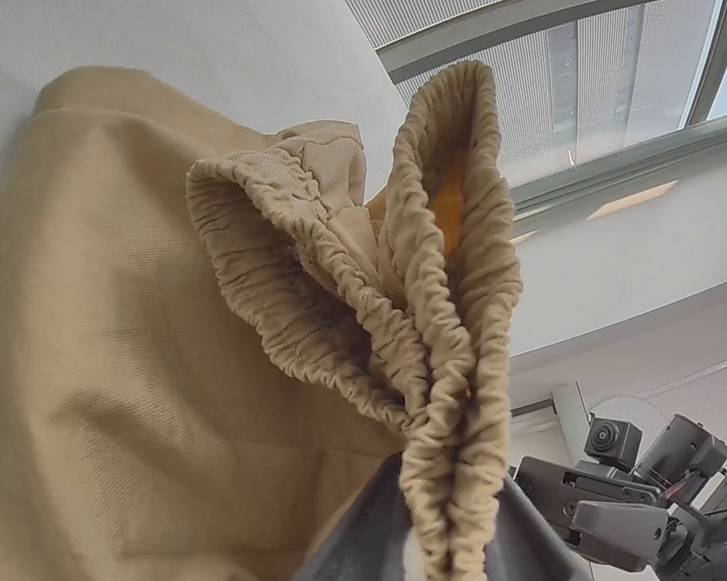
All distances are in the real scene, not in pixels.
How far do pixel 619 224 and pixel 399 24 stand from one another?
1560 millimetres

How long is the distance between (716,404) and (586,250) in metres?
1.495

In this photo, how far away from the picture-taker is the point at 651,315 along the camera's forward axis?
1584 mm

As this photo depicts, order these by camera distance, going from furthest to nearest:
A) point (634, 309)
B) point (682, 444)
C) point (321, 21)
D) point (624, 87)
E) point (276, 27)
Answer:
point (634, 309) → point (624, 87) → point (321, 21) → point (276, 27) → point (682, 444)

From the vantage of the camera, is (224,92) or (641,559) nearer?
(641,559)

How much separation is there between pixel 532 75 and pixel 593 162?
0.712 metres

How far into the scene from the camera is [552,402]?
6.594ft

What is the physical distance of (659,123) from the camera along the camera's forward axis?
1498 mm

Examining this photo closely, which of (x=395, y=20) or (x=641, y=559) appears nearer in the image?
(x=641, y=559)

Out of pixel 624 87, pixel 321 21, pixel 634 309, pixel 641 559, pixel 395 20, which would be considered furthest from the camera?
pixel 634 309

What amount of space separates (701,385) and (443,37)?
2.614 meters

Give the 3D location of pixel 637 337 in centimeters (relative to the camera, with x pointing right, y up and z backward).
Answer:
(178.1, -33.8, -198.0)

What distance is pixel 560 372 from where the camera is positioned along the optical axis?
2064mm

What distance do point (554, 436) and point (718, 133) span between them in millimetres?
2082

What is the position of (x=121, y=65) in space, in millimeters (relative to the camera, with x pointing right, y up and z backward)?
(-156, 133, -185)

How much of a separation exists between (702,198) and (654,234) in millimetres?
405

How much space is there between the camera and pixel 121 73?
18.3 centimetres

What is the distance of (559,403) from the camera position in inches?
76.31

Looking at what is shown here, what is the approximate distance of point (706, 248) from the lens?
1.420 meters

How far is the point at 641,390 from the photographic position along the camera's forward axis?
6.429 feet

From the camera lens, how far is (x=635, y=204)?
167.5 centimetres

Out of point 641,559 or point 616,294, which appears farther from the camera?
point 616,294

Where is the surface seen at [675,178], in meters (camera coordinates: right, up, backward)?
(1.771, 0.637, -1.566)
